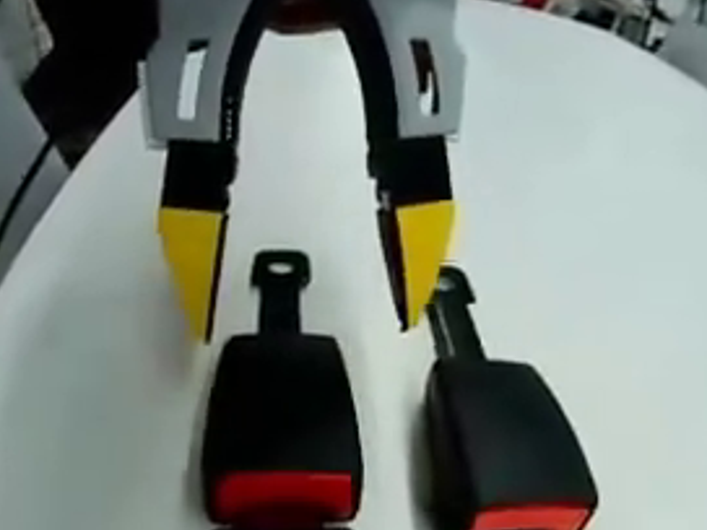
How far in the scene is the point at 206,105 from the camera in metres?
0.17

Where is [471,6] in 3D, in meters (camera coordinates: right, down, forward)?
(0.291, -0.667, 1.267)

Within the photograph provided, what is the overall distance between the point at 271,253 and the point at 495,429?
0.15 metres

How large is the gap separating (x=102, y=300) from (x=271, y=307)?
3.40 inches

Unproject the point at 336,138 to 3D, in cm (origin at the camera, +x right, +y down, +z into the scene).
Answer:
(-1.2, -10.1, 43.1)

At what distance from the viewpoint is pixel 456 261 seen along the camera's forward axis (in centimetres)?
31.1

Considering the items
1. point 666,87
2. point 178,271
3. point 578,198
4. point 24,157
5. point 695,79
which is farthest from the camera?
point 695,79

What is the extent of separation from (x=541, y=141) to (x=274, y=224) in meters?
0.30

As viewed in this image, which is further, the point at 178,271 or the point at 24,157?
the point at 24,157

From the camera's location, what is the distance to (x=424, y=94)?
0.18m

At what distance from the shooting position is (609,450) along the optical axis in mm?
213

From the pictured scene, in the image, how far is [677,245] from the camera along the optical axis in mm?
384

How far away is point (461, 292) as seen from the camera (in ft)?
0.90

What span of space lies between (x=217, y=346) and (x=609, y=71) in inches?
37.98

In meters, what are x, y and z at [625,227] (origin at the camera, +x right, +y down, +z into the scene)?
(0.205, -0.039, 0.387)

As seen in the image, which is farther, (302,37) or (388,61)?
(302,37)

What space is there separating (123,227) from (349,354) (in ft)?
0.54

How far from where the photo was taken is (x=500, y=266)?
31.3 centimetres

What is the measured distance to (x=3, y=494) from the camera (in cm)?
16.3

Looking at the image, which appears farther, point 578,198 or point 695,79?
point 695,79

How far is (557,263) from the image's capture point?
326 mm

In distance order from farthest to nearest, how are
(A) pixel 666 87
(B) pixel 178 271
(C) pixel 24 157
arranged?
(A) pixel 666 87
(C) pixel 24 157
(B) pixel 178 271

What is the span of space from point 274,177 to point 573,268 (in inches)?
7.88
